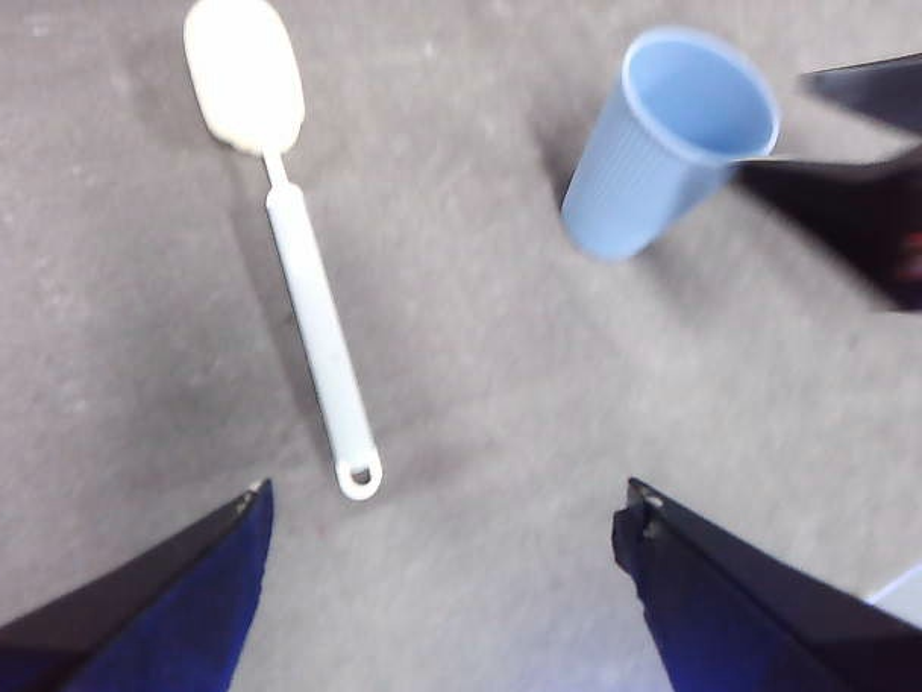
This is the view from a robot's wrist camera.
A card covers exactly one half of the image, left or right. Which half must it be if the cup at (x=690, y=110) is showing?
left

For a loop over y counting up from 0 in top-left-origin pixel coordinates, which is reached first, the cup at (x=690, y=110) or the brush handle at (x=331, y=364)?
the cup

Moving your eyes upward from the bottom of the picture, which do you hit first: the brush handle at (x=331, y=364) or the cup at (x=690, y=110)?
the brush handle

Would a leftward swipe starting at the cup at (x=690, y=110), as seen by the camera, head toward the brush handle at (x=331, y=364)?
yes

